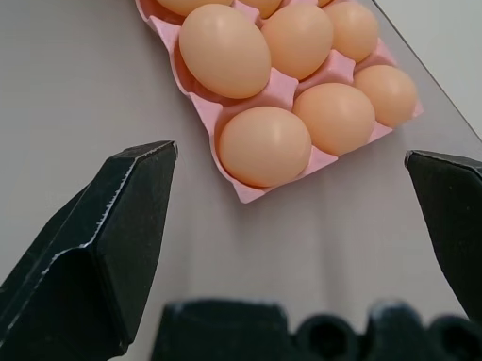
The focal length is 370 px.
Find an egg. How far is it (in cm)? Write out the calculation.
Pixel: (224, 50)
Endpoints: (194, 10), (256, 92)
Apparent size = √((256 − 194)² + (92 − 10)²) = 103 px
Actual size ≈ 4.9 cm
Distance from the camera = focal length × actual size ÷ apparent size = 370 × 4.9 ÷ 103 = 17.6 cm
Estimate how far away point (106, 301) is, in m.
0.062
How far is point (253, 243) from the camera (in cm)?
18.4
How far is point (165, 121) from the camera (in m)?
0.200
